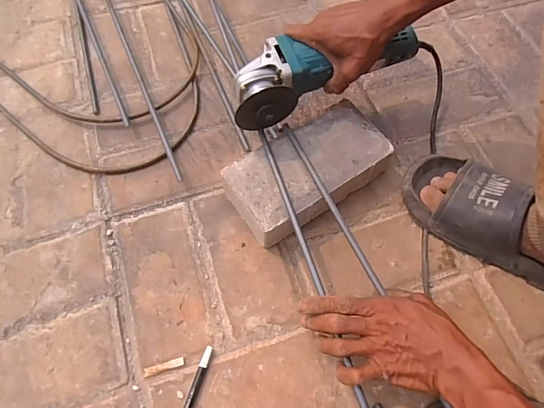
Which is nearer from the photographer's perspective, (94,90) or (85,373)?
(85,373)

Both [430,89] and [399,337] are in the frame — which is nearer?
[399,337]

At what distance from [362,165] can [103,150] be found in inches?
14.60

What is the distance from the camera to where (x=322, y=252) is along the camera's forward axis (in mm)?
510

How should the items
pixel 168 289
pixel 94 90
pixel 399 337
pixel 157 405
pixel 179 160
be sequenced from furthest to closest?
pixel 94 90, pixel 179 160, pixel 168 289, pixel 157 405, pixel 399 337

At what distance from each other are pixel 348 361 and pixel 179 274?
22.7cm

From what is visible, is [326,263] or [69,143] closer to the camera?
[326,263]

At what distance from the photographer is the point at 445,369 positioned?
36.5 cm

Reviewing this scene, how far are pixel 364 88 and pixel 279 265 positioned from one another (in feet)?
1.074

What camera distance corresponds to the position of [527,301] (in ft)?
1.587

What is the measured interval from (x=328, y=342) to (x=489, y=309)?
0.226 m

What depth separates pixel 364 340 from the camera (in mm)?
394

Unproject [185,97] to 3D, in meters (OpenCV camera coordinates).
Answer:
(-0.135, -0.168, 0.623)

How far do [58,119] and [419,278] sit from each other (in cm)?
56.5

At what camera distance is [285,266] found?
1.646ft

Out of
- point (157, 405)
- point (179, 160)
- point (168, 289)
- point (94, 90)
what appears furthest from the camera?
point (94, 90)

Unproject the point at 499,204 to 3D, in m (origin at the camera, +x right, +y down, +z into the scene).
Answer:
(0.270, 0.001, 0.470)

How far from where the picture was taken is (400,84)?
25.03 inches

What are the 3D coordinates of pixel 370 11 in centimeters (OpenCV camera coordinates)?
(11.0, -21.5, 44.3)

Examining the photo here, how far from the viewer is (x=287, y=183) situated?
485 millimetres

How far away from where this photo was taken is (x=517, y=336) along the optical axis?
1.539 ft

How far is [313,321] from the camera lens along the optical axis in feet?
1.353

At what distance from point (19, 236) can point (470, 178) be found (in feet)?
1.921
